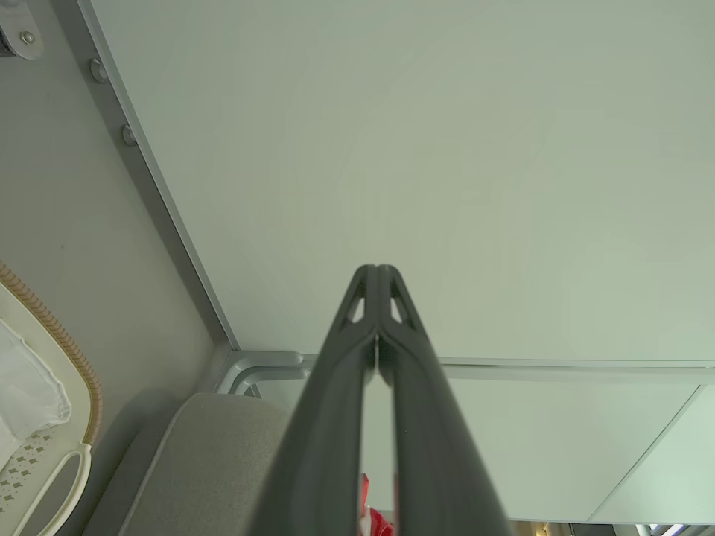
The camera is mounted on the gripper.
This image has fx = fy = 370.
Operator: what is distance of the spot at (578, 350) to the camera
Answer in centimeters.
Robot: 77.3 centimeters.
Operator: How far does the spot at (109, 38) lie from the point of view of this shot? Answer in centimeters.
Robot: 49.0 centimeters.
Operator: Does the camera see the spot at (593, 409) at a greater distance than the spot at (174, 113)? Reply YES or NO.
Robot: YES.
Operator: Distance from camera: which is greater, the spot at (236, 73) or the spot at (594, 327)?
Robot: The spot at (594, 327).
Operator: What distance is there between the spot at (594, 327) and the spot at (174, 113)? Answer in centimeters.
Robot: 85.5 centimeters.
